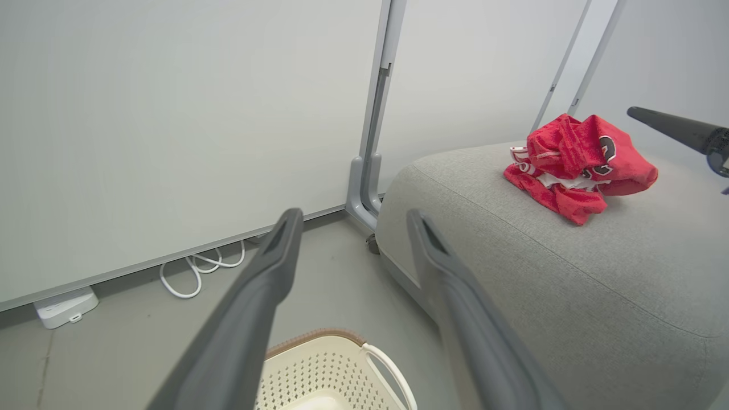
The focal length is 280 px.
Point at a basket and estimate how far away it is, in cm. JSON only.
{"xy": [320, 376], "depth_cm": 46.0}
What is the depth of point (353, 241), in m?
0.86
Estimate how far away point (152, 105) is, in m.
0.46
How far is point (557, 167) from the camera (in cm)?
43.0
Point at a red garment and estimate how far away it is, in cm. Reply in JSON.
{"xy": [576, 150], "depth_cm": 41.0}
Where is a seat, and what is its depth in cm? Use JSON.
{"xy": [606, 289], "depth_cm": 33.4}
